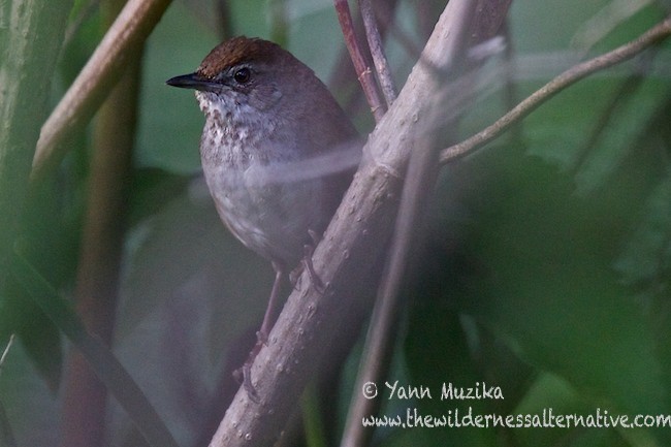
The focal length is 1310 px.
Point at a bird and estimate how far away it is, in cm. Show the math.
Pixel: (272, 157)
Opposite edges: (253, 39), (256, 395)
Size in pixels = √((256 − 253)² + (395 − 39)²) = 356 px
Physical size ≈ 9.5 cm
Depth = focal length × physical size ÷ size in pixels = 1310 × 9.5 ÷ 356 = 35.0 cm
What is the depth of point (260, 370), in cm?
32.5
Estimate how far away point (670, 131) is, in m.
0.32
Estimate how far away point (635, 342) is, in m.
0.31
